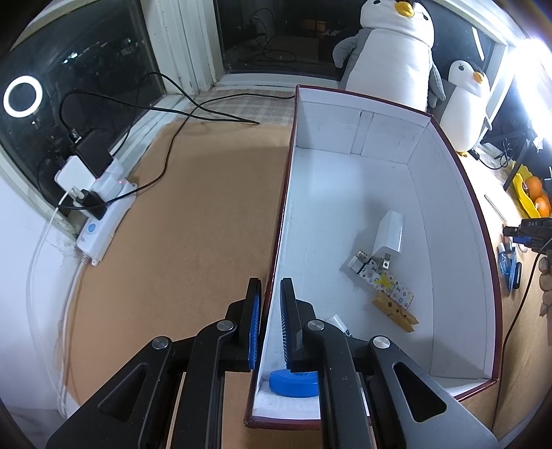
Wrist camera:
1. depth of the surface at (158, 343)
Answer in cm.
6.5
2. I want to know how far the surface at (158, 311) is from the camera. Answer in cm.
19.3
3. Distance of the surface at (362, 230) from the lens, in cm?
22.9
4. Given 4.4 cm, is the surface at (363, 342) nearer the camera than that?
no
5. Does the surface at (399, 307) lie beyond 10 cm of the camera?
yes
